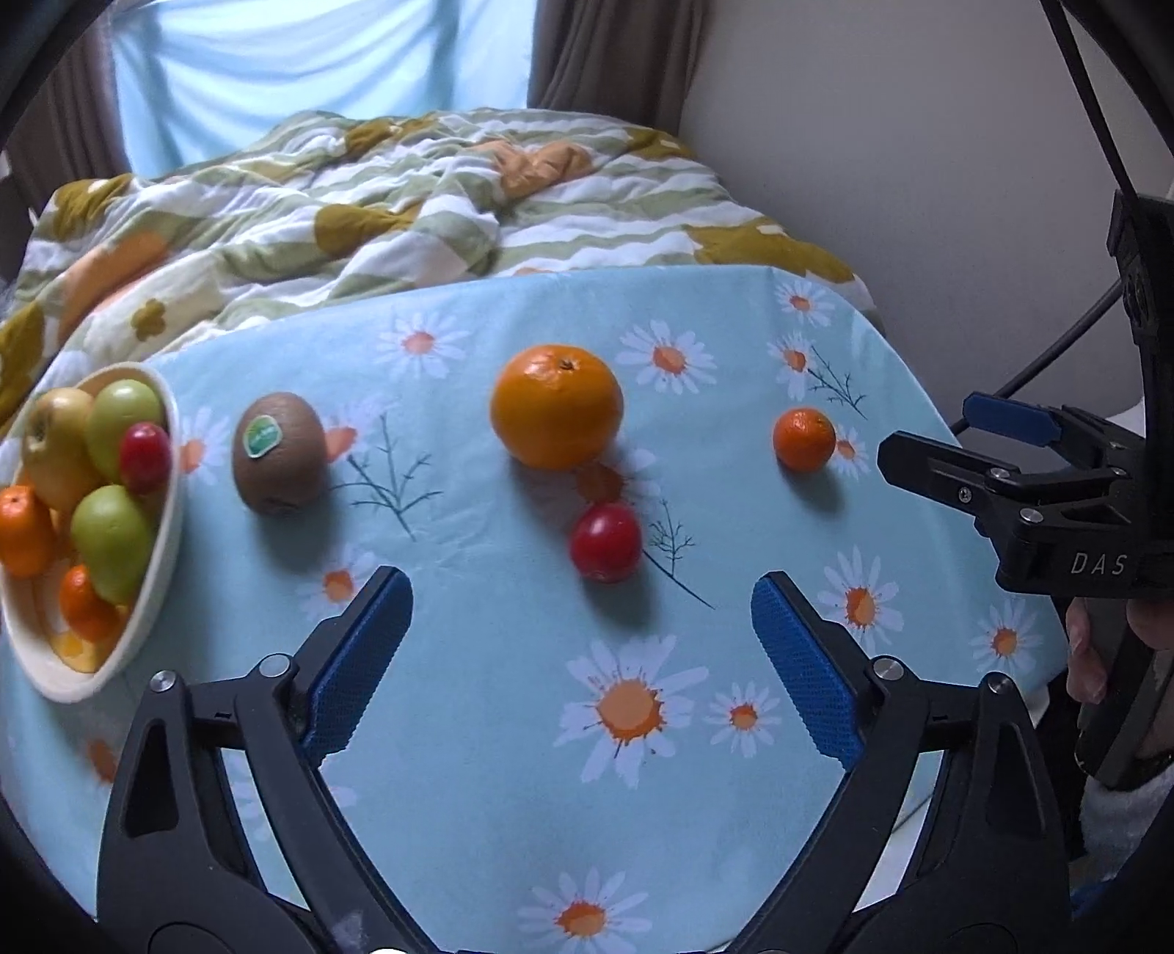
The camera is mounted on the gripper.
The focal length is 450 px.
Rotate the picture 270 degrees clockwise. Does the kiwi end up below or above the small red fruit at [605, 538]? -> below
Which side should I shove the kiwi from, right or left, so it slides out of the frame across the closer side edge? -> right
